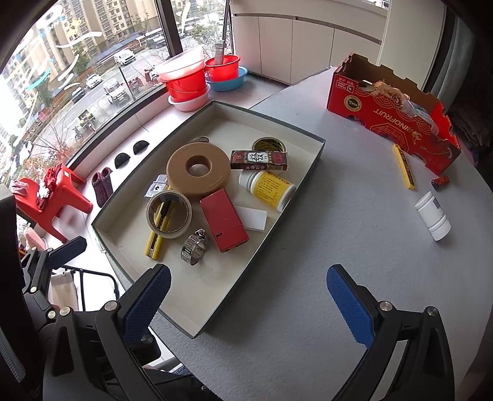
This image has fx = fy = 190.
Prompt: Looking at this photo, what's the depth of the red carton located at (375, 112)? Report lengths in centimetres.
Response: About 25.1 centimetres

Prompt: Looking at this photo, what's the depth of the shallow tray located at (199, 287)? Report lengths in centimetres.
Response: About 19.3 centimetres

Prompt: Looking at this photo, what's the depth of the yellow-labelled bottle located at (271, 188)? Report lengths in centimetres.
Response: About 19.9 centimetres

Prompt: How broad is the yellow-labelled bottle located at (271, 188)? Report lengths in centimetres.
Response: About 3.1 centimetres

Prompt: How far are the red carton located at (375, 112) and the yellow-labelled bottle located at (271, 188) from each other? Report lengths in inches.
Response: About 10.3 inches

